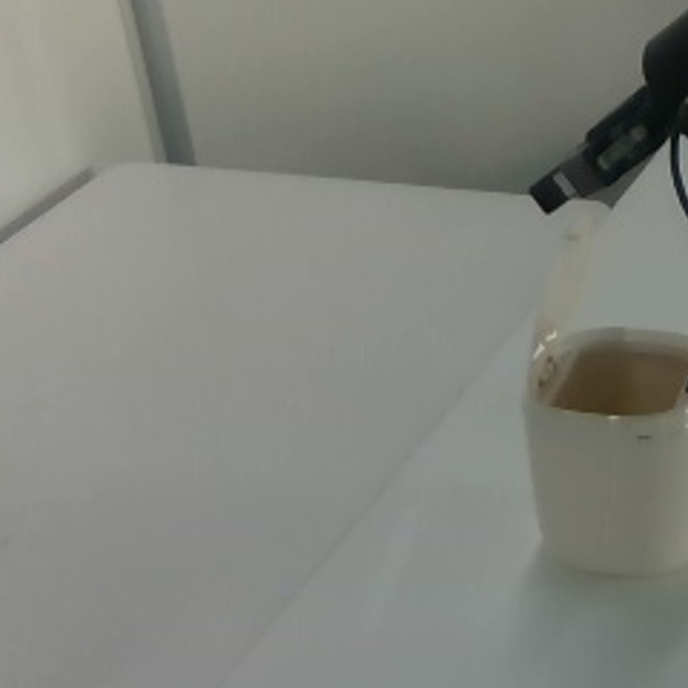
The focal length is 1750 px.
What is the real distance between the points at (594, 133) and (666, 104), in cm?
6.8
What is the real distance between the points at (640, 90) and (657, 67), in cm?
5.4
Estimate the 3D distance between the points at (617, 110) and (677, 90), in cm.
5.5
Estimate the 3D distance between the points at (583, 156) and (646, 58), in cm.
6.8
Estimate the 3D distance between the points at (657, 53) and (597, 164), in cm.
7.4
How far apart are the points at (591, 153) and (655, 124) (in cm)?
4.2
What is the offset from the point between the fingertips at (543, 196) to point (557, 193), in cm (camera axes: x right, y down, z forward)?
1.0, 0.3, -2.2
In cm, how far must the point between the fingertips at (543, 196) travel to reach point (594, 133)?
7.5
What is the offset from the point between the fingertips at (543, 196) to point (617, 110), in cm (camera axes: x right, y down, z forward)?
4.8, -3.5, -7.9
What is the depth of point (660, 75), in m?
1.042
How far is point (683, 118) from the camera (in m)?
1.049
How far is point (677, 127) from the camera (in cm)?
105.4
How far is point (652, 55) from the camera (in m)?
1.049
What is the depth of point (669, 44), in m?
1.039
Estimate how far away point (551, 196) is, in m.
1.144
